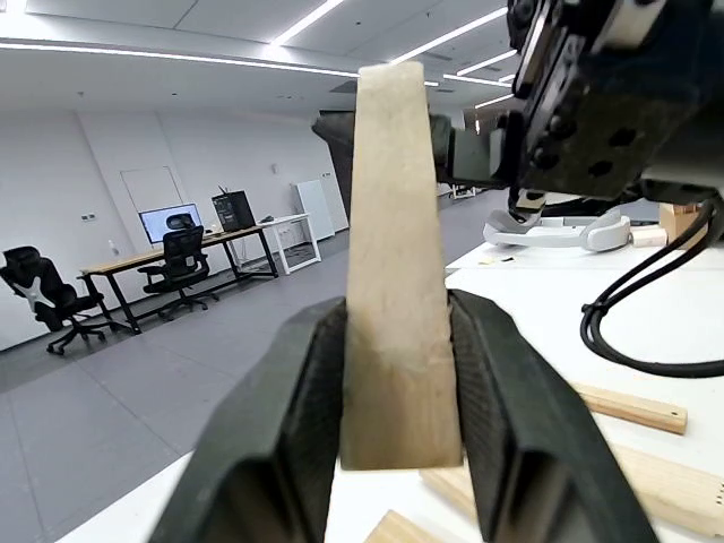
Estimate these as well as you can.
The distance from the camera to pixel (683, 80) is 10 cm.
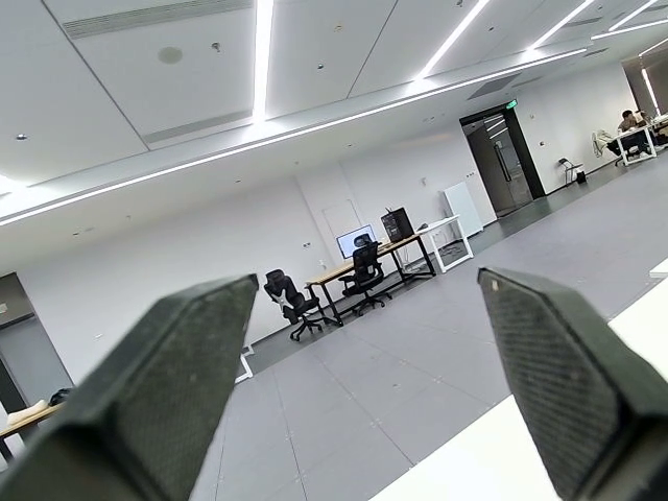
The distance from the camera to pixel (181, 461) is 6 cm.
